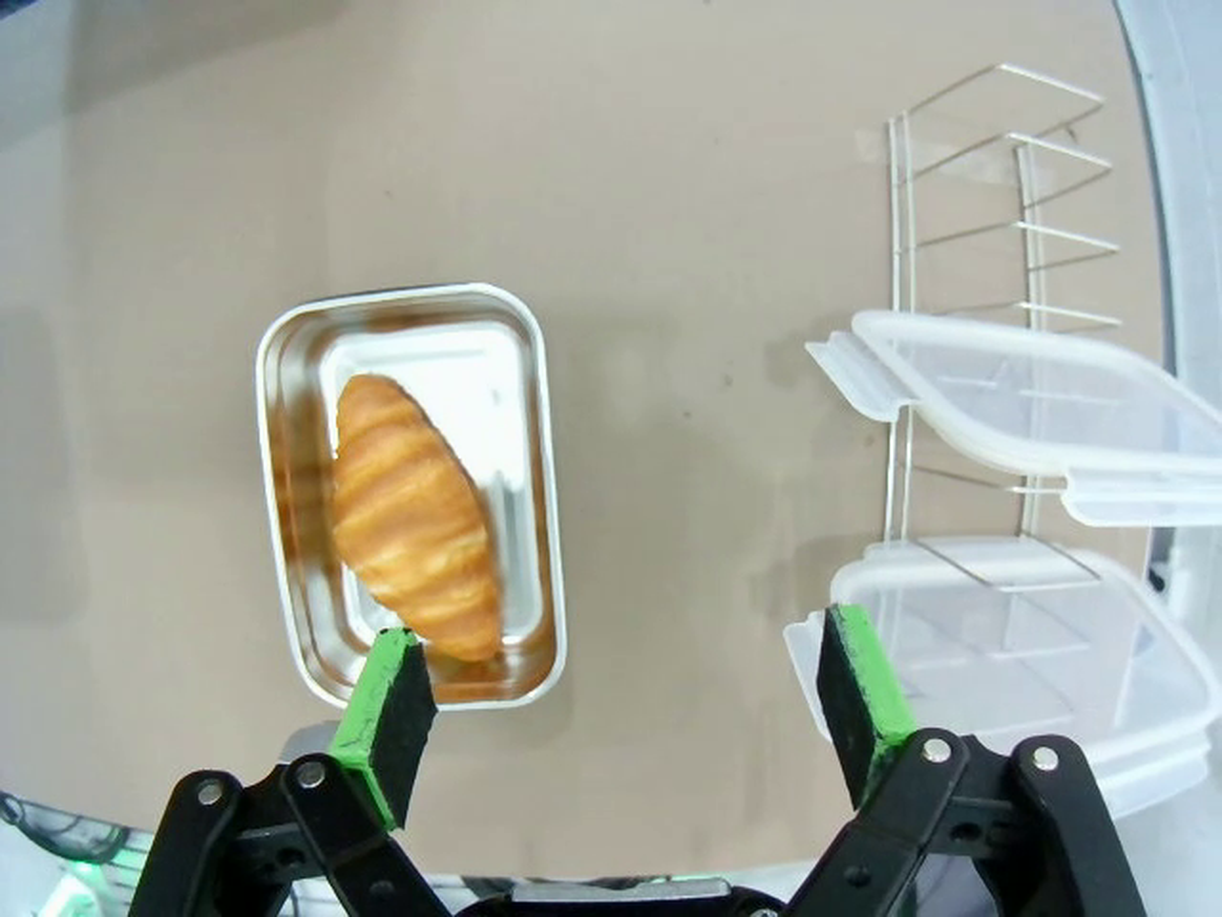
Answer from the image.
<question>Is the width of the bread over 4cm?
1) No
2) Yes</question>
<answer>2)</answer>
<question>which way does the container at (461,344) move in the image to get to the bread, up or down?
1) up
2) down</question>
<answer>2)</answer>
